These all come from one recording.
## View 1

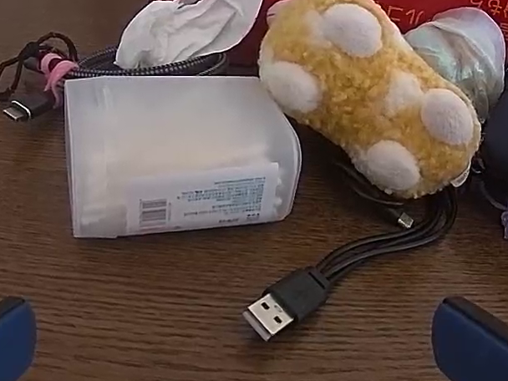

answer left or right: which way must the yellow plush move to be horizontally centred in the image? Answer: left
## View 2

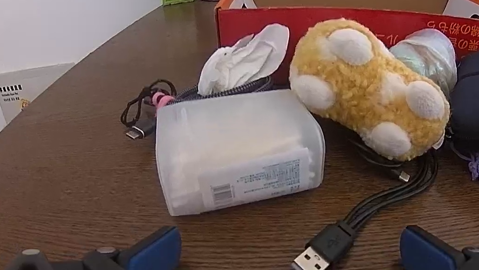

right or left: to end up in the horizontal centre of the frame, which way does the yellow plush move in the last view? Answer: left
